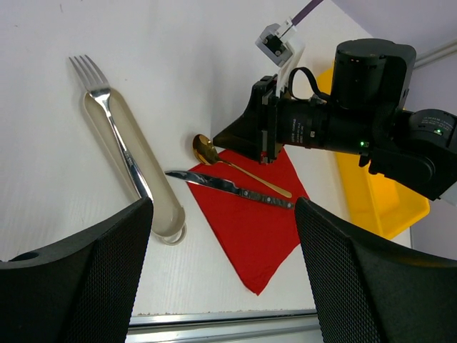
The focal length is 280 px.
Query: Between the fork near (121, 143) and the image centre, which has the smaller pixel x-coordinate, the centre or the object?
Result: the object
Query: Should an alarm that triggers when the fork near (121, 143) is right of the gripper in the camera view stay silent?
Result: yes
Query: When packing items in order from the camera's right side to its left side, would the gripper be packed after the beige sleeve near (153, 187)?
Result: no
